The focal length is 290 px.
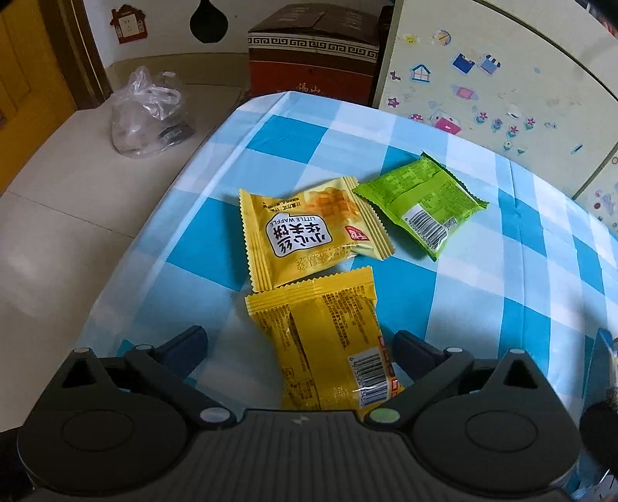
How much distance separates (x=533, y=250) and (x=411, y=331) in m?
0.144

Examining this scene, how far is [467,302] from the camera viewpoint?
16.0 cm

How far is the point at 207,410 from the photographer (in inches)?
2.50

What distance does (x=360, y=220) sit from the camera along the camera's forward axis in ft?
0.561

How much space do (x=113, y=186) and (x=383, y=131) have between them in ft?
2.022

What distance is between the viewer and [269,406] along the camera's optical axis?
133mm

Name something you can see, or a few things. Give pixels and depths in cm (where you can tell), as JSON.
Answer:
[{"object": "yellow snack packet", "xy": [328, 340], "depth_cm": 13.5}, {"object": "green packet", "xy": [423, 205], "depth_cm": 17.6}, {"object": "red-brown carton", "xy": [312, 50], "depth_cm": 35.3}, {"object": "blue-checked tablecloth", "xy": [483, 308], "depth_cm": 15.8}, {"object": "clear plastic bag", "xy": [148, 112]}]

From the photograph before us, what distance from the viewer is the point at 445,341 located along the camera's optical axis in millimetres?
149

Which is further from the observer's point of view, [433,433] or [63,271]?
[63,271]

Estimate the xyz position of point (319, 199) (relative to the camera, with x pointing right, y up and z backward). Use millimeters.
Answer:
(11, 41, -178)

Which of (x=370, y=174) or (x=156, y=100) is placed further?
(x=156, y=100)

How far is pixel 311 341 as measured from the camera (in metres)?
0.135

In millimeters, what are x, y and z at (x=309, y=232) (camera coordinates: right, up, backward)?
(5, 18, -161)

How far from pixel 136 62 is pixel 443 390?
1.166 m

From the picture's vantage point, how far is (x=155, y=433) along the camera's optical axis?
50 millimetres

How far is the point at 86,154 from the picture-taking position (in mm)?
620

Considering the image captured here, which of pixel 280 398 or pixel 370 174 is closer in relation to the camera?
pixel 280 398

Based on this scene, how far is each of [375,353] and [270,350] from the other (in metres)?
0.054
